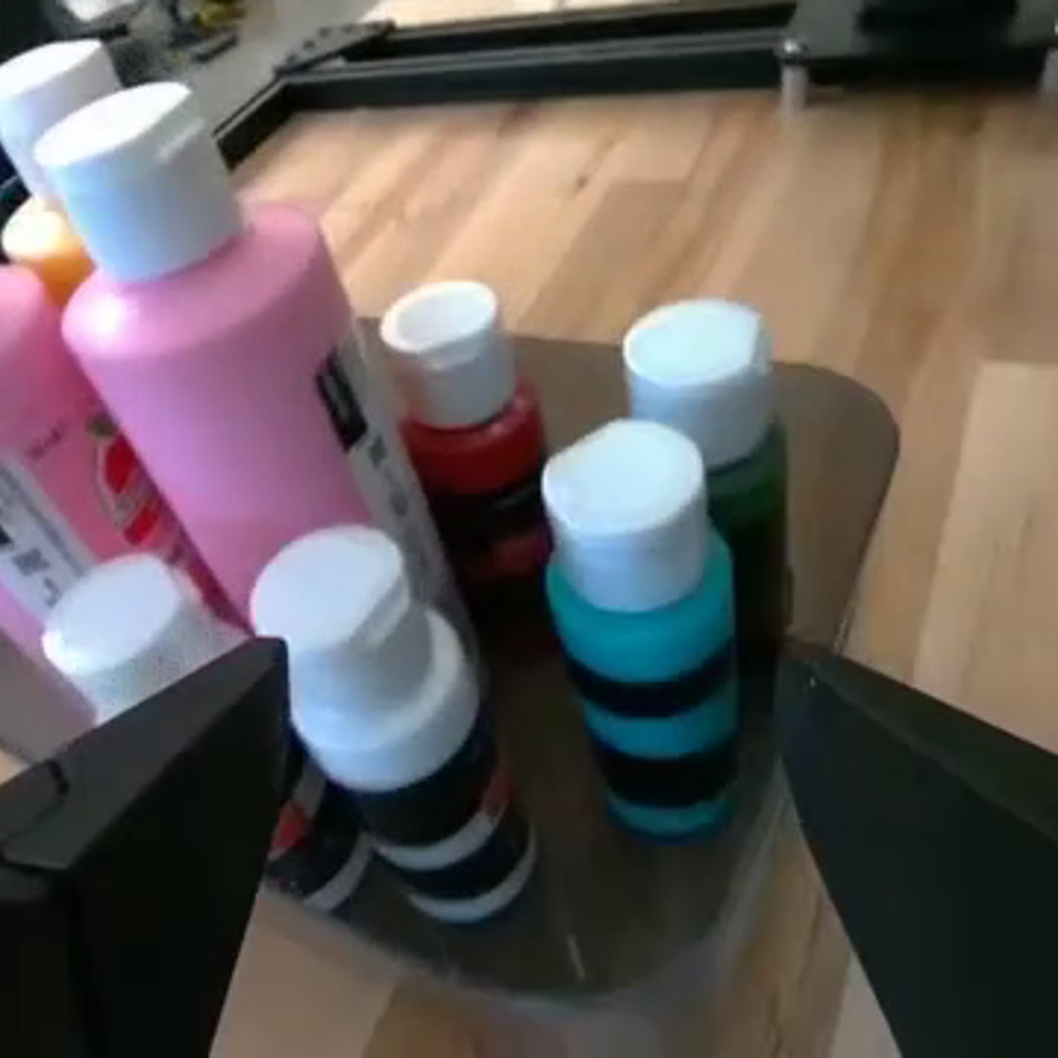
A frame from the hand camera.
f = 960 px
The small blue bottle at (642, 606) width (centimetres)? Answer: Roughly 3.1 centimetres.
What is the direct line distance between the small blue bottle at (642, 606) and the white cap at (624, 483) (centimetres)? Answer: roughly 2.3 centimetres
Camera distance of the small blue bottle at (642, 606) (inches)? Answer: I'd say 6.4 inches.
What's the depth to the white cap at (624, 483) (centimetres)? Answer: It's about 15.3 centimetres away.
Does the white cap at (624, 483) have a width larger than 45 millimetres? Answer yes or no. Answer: No.
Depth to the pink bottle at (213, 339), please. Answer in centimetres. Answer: Depth: 15.4 centimetres.
